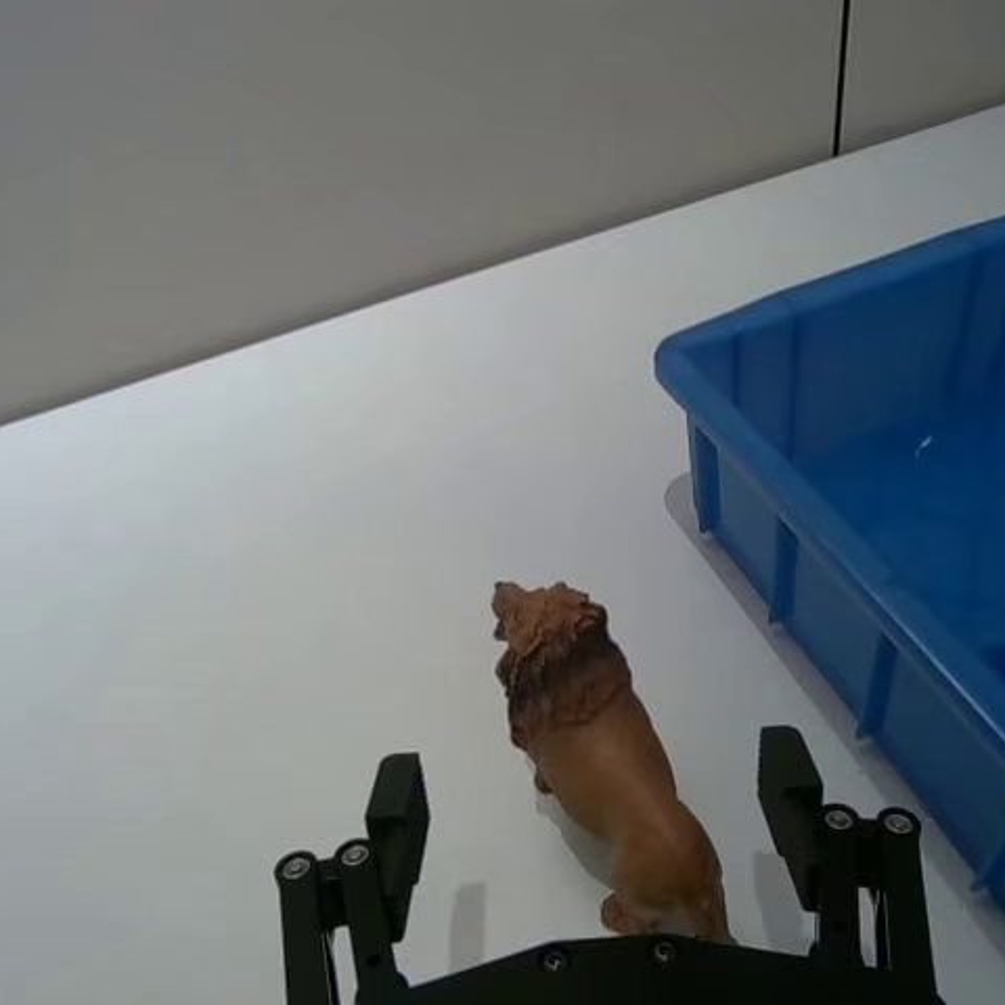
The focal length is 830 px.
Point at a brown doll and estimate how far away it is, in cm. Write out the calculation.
Location: (576, 712)
Endpoints: (518, 588), (667, 915)
Apparent size = √((667 − 518)² + (915 − 588)²) = 359 px
Physical size ≈ 7.8 cm
Depth = focal length × physical size ÷ apparent size = 830 × 7.8 ÷ 359 = 18.0 cm
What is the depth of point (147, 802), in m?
0.249
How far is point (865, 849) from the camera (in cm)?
15.2
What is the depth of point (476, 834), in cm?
23.2
